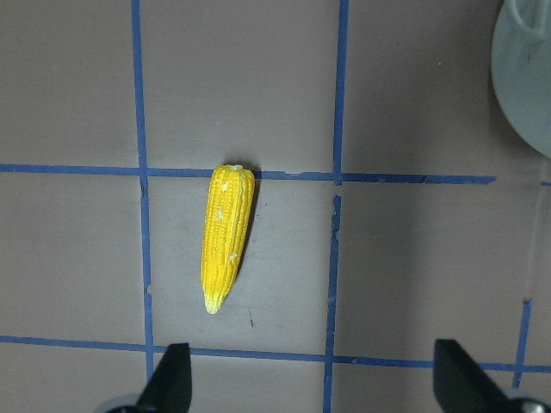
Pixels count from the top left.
Point <233, 198> appears at a camera distance of 437 millimeters.
Point <241, 200> appears at a camera distance of 442 millimeters.
Point <206, 302> appears at a camera distance of 477 millimeters.
Point <277, 221> appears at a camera distance of 489 millimeters.
Point <133, 75> appears at a camera distance of 468 millimeters.
Point <149, 60> appears at a camera distance of 464 millimeters.
